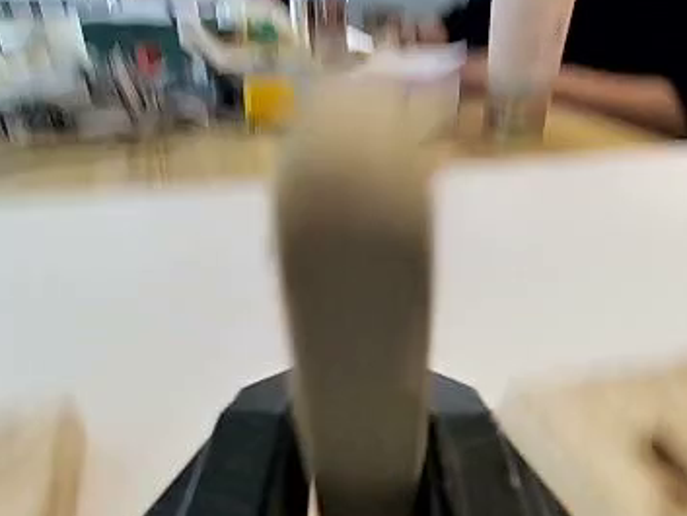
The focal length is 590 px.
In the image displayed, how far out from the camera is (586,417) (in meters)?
0.15

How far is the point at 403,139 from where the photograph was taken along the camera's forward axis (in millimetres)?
47

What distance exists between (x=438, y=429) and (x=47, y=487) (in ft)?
0.39

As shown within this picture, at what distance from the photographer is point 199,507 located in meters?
0.06

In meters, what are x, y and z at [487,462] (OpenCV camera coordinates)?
(0.016, 0.023, 0.064)

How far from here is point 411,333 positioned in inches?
2.15

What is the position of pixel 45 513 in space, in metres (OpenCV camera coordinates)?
(-0.073, 0.062, 0.138)

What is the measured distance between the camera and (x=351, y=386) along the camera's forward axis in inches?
2.24

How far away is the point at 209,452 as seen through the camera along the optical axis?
68 millimetres

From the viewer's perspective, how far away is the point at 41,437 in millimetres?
155

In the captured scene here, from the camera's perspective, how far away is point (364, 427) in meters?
0.06

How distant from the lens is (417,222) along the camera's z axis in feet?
0.16

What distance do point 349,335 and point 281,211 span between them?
14mm

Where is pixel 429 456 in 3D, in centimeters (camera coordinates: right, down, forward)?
(1.0, 2.3, 6.7)
